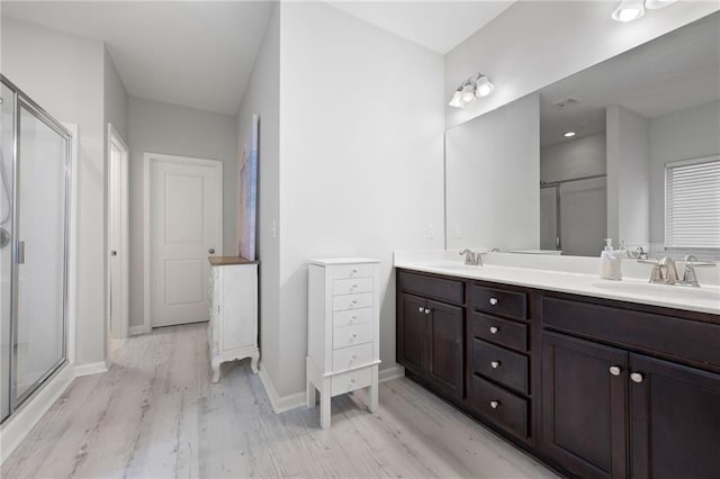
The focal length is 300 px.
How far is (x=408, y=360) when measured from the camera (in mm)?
2242

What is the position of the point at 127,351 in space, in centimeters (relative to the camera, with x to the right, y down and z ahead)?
(-226, 109, 294)

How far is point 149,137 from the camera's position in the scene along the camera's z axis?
3.55 metres

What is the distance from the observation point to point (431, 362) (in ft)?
6.64

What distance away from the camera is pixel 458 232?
8.33 ft

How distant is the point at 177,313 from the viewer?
3.75 meters

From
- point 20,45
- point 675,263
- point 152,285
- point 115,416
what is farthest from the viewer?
point 152,285

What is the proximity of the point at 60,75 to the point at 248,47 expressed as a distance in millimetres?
1489

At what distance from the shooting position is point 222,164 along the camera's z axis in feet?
13.1

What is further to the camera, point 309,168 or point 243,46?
point 243,46

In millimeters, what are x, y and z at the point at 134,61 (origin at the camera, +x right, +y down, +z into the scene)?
(-2116, -1673, 2824)

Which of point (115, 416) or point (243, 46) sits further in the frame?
point (243, 46)

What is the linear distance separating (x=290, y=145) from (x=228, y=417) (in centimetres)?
174

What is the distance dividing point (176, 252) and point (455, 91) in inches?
142

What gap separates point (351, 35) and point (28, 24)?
2519mm

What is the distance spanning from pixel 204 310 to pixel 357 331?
2905mm

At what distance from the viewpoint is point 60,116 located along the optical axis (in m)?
2.40

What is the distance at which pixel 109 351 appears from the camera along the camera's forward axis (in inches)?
111

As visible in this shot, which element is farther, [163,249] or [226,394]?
[163,249]

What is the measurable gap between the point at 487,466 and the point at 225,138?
4.28m

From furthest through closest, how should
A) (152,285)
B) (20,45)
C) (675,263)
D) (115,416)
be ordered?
(152,285), (20,45), (115,416), (675,263)

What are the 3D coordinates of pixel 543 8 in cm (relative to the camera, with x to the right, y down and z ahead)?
(117, -147, 192)

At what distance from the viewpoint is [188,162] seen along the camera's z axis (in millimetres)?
3777
